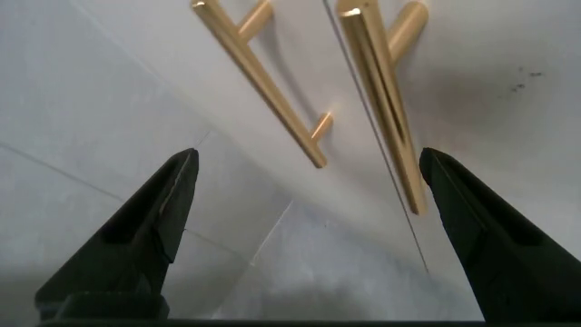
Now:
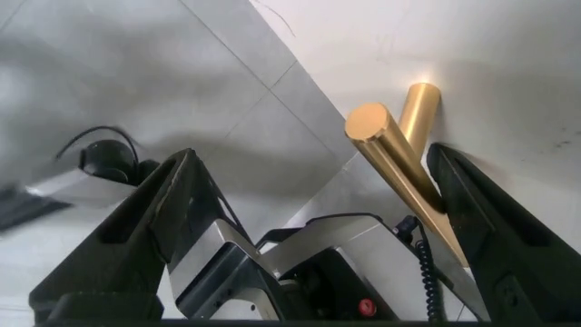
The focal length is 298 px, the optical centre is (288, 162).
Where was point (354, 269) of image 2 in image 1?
out of view
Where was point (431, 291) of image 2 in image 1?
out of view
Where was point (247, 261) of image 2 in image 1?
out of view
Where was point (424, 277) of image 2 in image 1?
out of view
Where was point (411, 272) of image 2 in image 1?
out of view
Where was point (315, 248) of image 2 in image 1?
out of view
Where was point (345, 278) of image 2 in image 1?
out of view
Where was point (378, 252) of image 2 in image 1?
out of view
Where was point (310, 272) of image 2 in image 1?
out of view
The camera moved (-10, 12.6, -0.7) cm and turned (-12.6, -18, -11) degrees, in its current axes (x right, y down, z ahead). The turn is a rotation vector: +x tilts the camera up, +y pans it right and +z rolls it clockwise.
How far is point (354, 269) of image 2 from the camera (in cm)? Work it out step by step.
In image 1: out of view, so can't triangulate
Depth: about 61.5 cm
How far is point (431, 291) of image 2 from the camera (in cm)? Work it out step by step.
In image 1: out of view, so can't triangulate
Depth: about 54.0 cm
